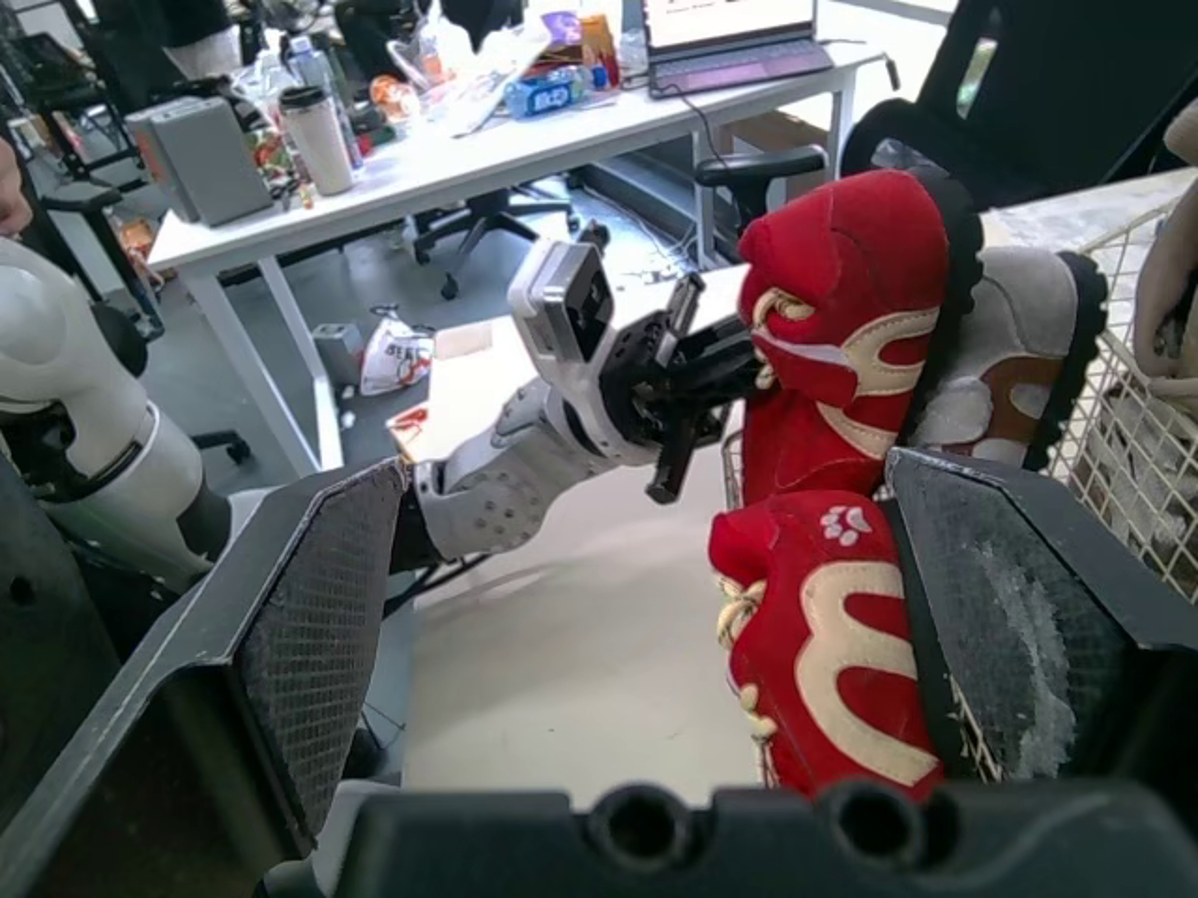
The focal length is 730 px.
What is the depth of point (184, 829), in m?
0.06
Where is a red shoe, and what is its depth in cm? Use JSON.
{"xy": [813, 622], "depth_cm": 22.7}
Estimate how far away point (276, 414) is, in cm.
144.7
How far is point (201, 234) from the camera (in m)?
1.26
